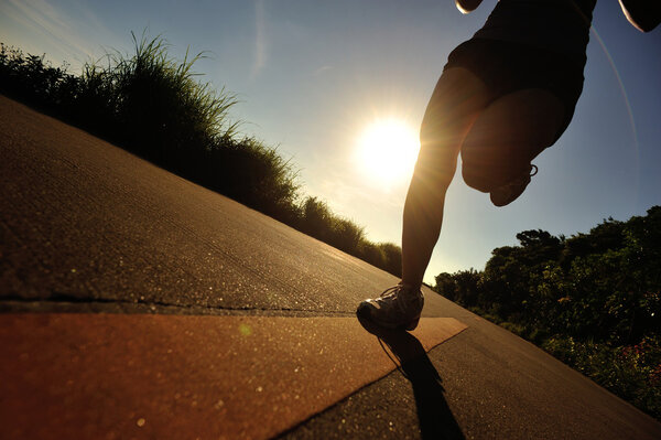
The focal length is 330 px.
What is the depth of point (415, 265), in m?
1.010
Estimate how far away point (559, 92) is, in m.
0.963
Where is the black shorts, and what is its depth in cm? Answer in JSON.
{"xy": [522, 71], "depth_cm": 95.4}
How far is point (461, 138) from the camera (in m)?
1.026
